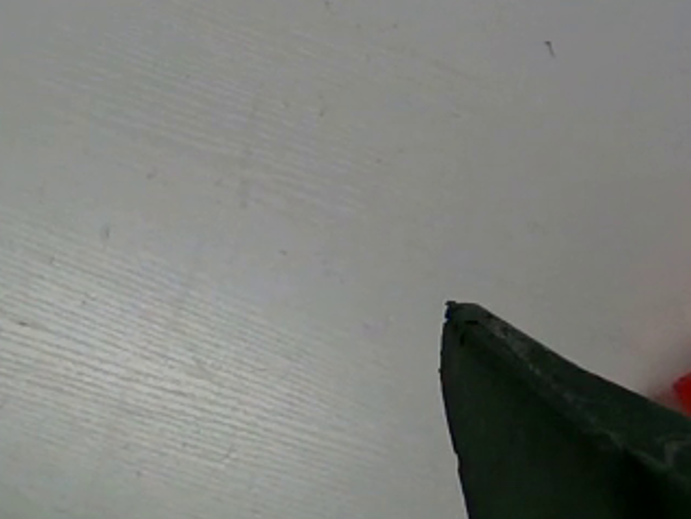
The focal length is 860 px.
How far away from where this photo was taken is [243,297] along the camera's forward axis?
36.9cm

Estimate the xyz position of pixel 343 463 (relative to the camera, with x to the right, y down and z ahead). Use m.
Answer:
(-0.002, 0.085, 0.366)

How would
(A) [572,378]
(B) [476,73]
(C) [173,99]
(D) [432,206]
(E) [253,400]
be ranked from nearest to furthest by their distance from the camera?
1. (A) [572,378]
2. (E) [253,400]
3. (C) [173,99]
4. (D) [432,206]
5. (B) [476,73]

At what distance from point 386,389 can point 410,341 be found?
25 mm

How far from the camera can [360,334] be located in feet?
1.262

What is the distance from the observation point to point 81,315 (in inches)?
13.43

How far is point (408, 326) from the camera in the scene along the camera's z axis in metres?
0.394

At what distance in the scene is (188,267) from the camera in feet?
1.193

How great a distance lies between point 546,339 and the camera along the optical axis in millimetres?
419

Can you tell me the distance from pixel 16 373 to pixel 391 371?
160 mm

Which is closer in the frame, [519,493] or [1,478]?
[519,493]

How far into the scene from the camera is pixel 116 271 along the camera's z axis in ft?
1.152

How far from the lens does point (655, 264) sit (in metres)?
0.454

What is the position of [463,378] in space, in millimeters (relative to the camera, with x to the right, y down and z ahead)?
(18, 19, 140)

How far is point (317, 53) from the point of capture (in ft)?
1.364

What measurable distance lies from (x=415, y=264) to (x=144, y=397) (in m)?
0.139

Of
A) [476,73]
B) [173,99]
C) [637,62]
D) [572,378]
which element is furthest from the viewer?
[637,62]

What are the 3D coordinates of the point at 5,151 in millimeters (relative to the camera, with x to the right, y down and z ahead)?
(-144, -46, 347)

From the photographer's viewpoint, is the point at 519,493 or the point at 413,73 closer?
the point at 519,493

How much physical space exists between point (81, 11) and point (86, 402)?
0.580ft

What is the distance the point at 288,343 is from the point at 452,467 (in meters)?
0.089

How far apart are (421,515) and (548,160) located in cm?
18.9

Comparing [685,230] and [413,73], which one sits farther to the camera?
[685,230]
